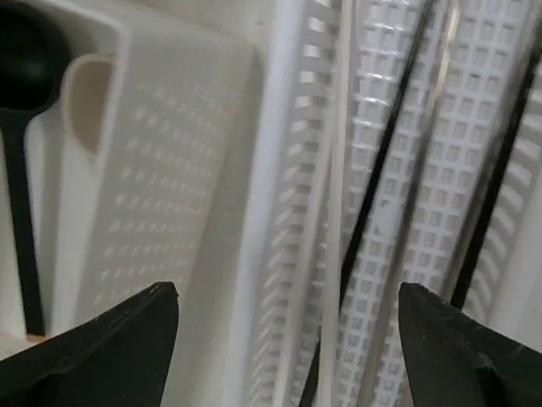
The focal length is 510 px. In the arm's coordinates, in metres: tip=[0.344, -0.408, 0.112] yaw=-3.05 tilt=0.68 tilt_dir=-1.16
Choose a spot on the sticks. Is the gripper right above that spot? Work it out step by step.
Sticks: pixel (369, 196)
Spot straight below the gripper: (337, 228)
Error right in the picture ≈ 0.014 m
Error up in the picture ≈ 0.015 m
Picture right, in the arm's axes = (cos(yaw), sin(yaw)) = (cos(-3.05), sin(-3.05)) = (-0.996, -0.091)
Picture up, in the arm's axes = (-sin(yaw), cos(yaw)) = (0.091, -0.996)
Move = error right · picture right + error up · picture up = 0.014 · (-0.996, -0.091) + 0.015 · (0.091, -0.996) = (-0.013, -0.016) m
Goal = tip + move = (0.344, -0.408) + (-0.013, -0.016) = (0.331, -0.424) m
Length of the move = √((-0.013)² + (-0.016)²) = 0.021 m
Lined up (within 0.02 m)? 0.021 ≥ 0.02, so no
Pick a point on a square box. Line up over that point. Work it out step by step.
Square box: pixel (163, 153)
Spot straight below the gripper: (337, 228)
Error right in the picture ≈ -0.046 m
Error up in the picture ≈ 0.038 m
Picture right, in the arm's axes = (cos(yaw), sin(yaw)) = (cos(-3.05), sin(-3.05)) = (-0.996, -0.091)
Picture up, in the arm's axes = (-sin(yaw), cos(yaw)) = (0.091, -0.996)
Move = error right · picture right + error up · picture up = -0.046 · (-0.996, -0.091) + 0.038 · (0.091, -0.996) = (0.049, -0.034) m
Goal = tip + move = (0.344, -0.408) + (0.049, -0.034) = (0.393, -0.442) m
Length of the move = √(0.049² + (-0.034)²) = 0.060 m
Lined up already (within 0.02 m)? 0.060 ≥ 0.02, so no
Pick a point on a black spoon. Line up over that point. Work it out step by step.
Black spoon: pixel (7, 61)
Spot straight below the gripper: (337, 228)
Error right in the picture ≈ -0.134 m
Error up in the picture ≈ 0.073 m
Picture right, in the arm's axes = (cos(yaw), sin(yaw)) = (cos(-3.05), sin(-3.05)) = (-0.996, -0.091)
Picture up, in the arm's axes = (-sin(yaw), cos(yaw)) = (0.091, -0.996)
Move = error right · picture right + error up · picture up = -0.134 · (-0.996, -0.091) + 0.073 · (0.091, -0.996) = (0.140, -0.061) m
Goal = tip + move = (0.344, -0.408) + (0.140, -0.061) = (0.484, -0.469) m
Length of the move = √(0.140² + (-0.061)²) = 0.153 m
Lined up already (within 0.02 m)? 0.153 ≥ 0.02, so no
